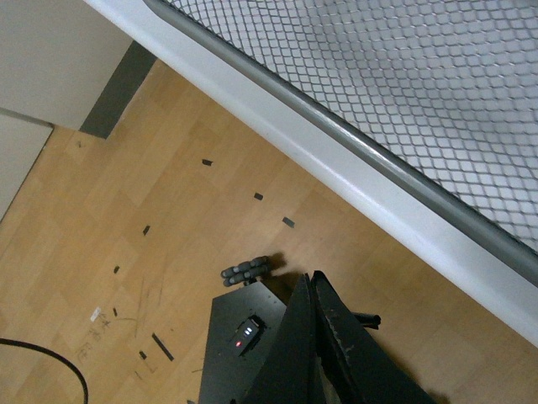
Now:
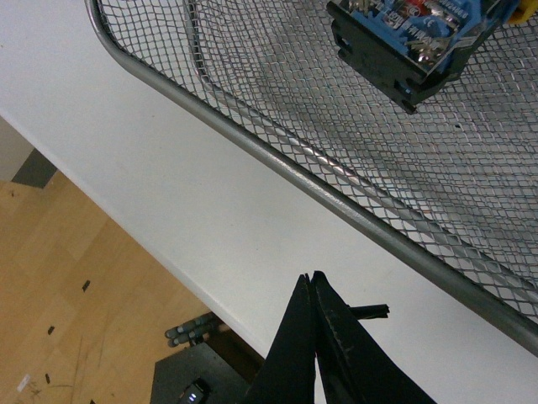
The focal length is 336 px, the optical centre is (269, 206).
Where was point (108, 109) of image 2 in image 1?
out of view
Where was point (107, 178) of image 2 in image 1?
[200, 53]
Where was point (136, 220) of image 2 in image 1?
[231, 90]
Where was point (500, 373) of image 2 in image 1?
out of view
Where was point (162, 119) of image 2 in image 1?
out of view
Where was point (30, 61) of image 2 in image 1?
out of view
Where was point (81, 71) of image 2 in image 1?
out of view
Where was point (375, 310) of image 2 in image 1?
on the gripper
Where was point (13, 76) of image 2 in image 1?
out of view
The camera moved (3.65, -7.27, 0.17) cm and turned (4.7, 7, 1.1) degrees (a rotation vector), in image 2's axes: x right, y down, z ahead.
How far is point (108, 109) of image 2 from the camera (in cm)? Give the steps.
Same point in image 1: out of view, so can't triangulate
Depth ≈ 25.7 cm
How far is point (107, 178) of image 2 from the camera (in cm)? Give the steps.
Same point in image 1: (200, 53)
Lens distortion: small
Without the rotation = (200, 53) rotated by (-4.7, -7, -1.1) degrees = (156, 82)
Shift in y = 82 - 178 = -96 px
Pixels from centre = 82 - 206 = -124 px
Depth = (focal length · move down - pixels from centre · move ahead) / shift = (336 · (-7.27) - (-124) · 0.17) / (-96) = (-2442.72 - (-21.08)) / (-96) = -2421.64 / (-96) = 25.2 cm
